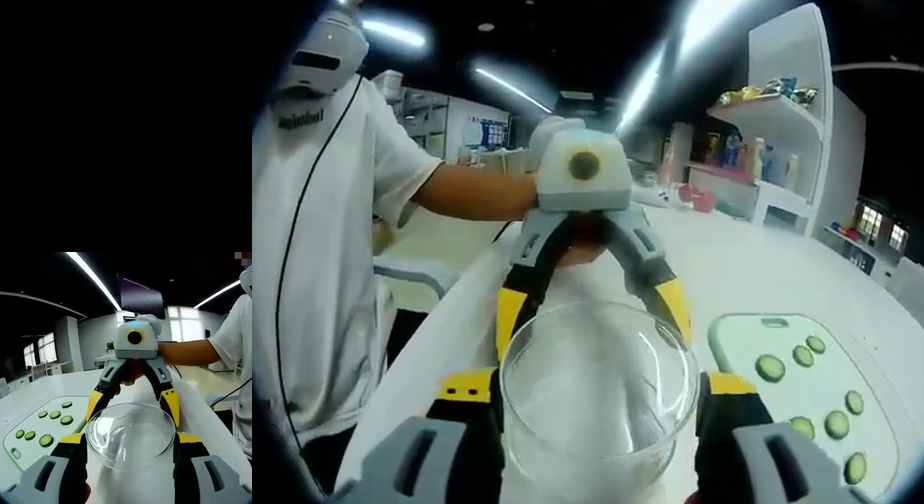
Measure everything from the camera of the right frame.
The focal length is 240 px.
What's the depth of the point at (481, 216) in this frame?
A) 46.0 centimetres
B) 22.8 centimetres
C) 16.0 centimetres
D) 32.4 centimetres
D
Judge whether the point at (718, 301) lies more than 50 centimetres away from the camera.
A) No
B) Yes
A
Am I right that the pale board at (738, 338) is closer to the camera than the point at (649, 136), or not?
A) Yes
B) No
A
what depth is the point at (637, 292) at
A) 29.9 centimetres
B) 17.3 centimetres
C) 10.0 centimetres
B
Checking: how far is the point at (561, 322) from my camera right now?
A) 25.8 centimetres
B) 45.4 centimetres
C) 14.6 centimetres
C
